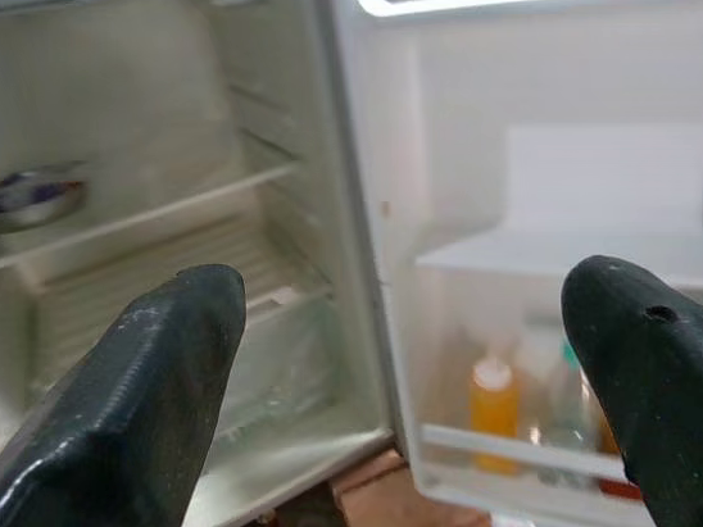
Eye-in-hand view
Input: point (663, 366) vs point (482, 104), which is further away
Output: Point (482, 104).
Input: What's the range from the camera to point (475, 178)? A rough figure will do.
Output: 18 in.
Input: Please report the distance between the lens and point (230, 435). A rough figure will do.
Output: 29 in.
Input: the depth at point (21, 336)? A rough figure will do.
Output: 26 in.
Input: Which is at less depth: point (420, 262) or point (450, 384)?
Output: Point (420, 262).
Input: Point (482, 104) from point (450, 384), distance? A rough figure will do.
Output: 12 in.
